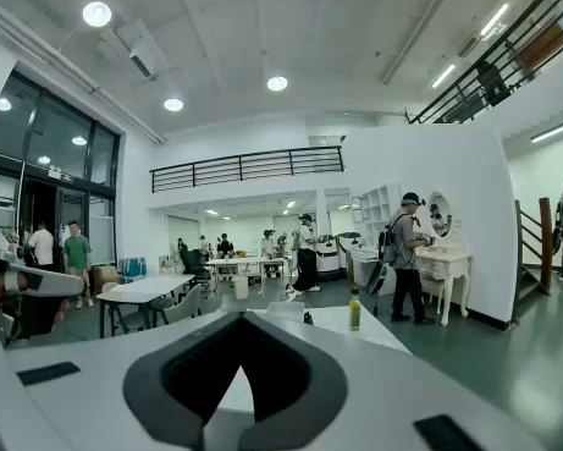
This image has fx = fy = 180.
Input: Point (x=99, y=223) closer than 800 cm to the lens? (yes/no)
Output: Yes
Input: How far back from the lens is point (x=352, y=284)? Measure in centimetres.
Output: 388 cm
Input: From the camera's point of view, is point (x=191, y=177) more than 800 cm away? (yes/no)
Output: No
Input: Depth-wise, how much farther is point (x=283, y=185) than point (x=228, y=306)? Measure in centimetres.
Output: 215 cm
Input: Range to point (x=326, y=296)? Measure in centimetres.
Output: 329 cm
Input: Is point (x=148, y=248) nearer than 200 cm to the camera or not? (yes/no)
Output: No
